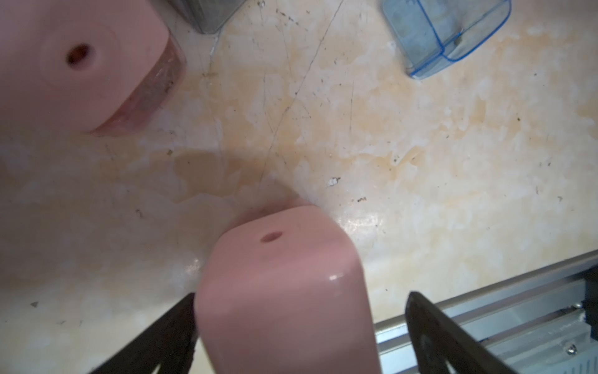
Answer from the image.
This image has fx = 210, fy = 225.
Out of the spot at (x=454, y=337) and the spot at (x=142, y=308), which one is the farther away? The spot at (x=142, y=308), I'd say.
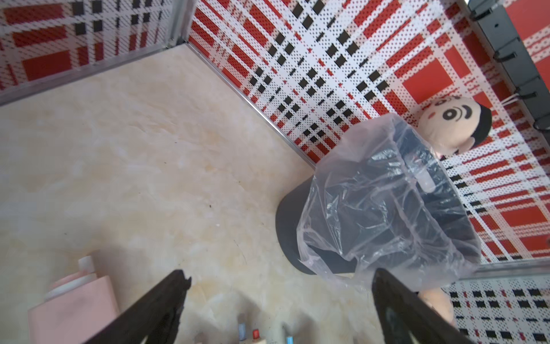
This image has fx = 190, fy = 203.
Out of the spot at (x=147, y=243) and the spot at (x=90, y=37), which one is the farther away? The spot at (x=90, y=37), I'd say.
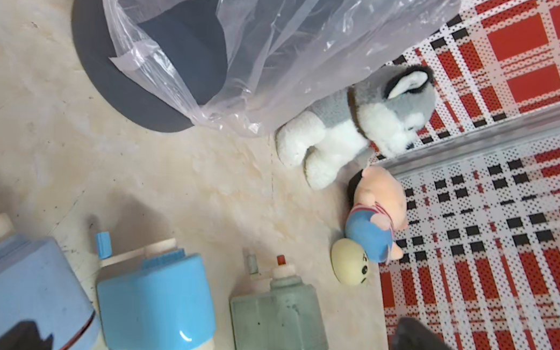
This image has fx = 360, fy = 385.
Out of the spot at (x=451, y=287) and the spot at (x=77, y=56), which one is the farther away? The spot at (x=451, y=287), I'd say.
